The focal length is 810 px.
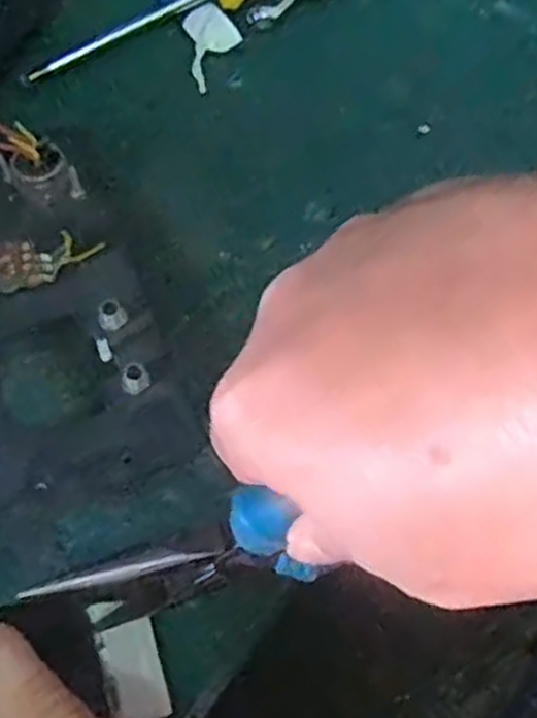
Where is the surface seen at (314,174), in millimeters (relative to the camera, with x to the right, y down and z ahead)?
(20, -79, 353)

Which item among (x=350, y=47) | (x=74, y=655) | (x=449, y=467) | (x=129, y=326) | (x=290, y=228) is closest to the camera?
(x=449, y=467)

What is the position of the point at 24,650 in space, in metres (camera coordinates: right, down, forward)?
(-0.061, 0.073, 0.202)

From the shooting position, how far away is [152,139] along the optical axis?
364 mm

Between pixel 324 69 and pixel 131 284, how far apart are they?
0.458ft

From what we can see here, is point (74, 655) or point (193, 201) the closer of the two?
point (74, 655)

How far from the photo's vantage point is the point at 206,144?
1.193 feet

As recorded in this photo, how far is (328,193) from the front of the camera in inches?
13.63

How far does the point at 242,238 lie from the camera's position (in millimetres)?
340

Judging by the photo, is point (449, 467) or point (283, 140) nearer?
point (449, 467)

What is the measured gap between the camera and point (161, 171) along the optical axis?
35.6 cm

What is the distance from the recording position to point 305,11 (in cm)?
38.4

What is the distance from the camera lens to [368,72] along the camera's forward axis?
0.37m

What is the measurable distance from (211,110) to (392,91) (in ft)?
0.27

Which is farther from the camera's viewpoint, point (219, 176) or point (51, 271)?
point (219, 176)

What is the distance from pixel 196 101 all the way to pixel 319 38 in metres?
0.06

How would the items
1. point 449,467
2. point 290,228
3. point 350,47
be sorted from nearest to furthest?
point 449,467, point 290,228, point 350,47

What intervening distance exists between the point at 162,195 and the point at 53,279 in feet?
0.21

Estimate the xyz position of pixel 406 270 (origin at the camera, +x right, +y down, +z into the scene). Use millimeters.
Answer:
(23, -14, 135)

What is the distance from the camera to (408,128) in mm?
361

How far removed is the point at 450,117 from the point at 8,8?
203 mm

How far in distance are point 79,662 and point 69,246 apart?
162 millimetres

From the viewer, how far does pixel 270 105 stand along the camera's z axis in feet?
1.21
